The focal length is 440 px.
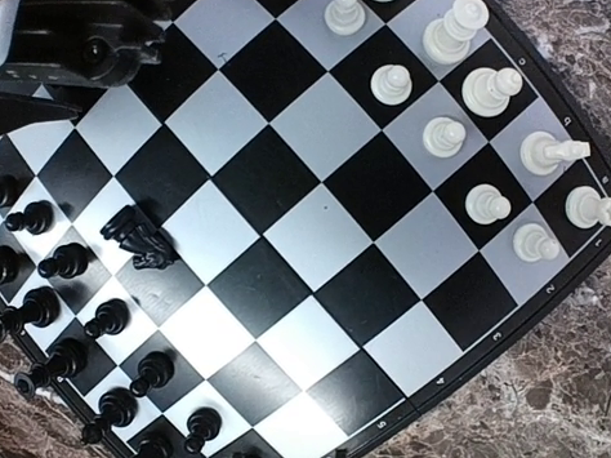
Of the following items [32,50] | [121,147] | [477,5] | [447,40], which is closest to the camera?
[32,50]

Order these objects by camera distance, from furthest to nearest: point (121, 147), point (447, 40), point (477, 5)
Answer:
point (121, 147)
point (447, 40)
point (477, 5)

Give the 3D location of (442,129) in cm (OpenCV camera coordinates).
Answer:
(5.3, -3.8, 16.2)

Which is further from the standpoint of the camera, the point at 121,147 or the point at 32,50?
the point at 121,147

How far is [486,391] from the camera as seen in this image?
0.645 ft

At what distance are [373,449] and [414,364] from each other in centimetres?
4.8

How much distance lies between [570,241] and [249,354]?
14.9 centimetres

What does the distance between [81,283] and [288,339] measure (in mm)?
100

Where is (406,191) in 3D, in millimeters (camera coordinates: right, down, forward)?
(40, -15, 173)

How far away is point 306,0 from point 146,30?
0.108 meters

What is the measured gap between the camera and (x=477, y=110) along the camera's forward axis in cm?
16.2

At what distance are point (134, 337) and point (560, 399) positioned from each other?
0.217m

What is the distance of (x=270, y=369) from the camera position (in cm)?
18.5

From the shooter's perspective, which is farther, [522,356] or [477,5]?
[522,356]

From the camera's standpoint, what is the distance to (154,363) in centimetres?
18.3

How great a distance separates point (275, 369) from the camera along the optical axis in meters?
0.185

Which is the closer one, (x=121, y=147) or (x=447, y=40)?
(x=447, y=40)

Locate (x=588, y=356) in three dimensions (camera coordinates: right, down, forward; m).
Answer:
(0.148, 0.064, 0.191)

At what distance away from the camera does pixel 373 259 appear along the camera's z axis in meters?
0.177

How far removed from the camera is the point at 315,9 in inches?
6.56

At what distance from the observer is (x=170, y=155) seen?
0.178m

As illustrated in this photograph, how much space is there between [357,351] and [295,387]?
3.2 centimetres

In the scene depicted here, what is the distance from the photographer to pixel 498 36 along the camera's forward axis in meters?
0.162
